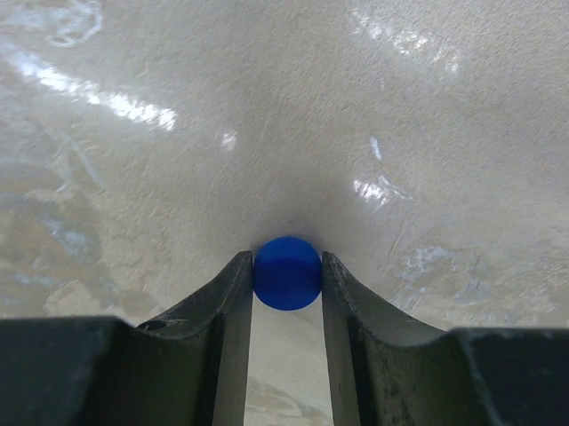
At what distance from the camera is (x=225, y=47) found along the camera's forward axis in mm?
118

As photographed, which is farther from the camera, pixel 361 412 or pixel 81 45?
pixel 81 45

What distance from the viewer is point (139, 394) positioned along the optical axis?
4.4 centimetres

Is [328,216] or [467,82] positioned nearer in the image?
[467,82]

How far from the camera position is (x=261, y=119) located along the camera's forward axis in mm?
129

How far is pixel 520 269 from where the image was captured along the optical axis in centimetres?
15.9

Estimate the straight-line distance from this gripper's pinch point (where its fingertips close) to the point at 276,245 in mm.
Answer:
10

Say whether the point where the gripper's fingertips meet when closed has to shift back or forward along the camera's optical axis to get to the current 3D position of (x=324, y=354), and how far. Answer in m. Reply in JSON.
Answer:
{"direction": "forward", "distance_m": 0.038}

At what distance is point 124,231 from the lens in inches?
6.03

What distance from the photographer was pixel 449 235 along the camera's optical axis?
151 mm

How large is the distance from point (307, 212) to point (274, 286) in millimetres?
33

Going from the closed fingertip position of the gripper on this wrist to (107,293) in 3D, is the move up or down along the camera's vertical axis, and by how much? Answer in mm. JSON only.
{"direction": "down", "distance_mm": 19}

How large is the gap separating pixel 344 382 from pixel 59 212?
0.448ft

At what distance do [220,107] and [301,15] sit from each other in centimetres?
4.2

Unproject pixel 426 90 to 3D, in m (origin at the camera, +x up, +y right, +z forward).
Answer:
(0.045, 0.048, 0.123)

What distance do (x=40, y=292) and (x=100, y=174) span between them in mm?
78

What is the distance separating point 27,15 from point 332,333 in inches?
5.70

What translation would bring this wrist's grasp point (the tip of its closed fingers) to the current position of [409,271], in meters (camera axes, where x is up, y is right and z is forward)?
(-0.006, 0.056, 0.011)

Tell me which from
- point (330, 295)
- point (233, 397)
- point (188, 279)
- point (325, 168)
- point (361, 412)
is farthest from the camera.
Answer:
point (188, 279)

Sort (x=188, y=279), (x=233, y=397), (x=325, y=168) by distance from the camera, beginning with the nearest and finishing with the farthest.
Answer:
(x=233, y=397) → (x=325, y=168) → (x=188, y=279)

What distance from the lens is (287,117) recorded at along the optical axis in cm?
12.9

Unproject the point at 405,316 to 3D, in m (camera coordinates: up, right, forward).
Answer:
(-0.023, 0.027, 0.083)

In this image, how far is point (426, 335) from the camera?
6.8 centimetres

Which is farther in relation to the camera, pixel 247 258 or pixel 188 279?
pixel 188 279

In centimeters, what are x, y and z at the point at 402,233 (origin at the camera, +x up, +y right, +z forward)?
(-0.7, 4.8, 15.1)

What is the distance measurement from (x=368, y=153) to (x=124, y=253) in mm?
116

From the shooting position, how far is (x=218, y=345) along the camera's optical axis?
0.075 metres
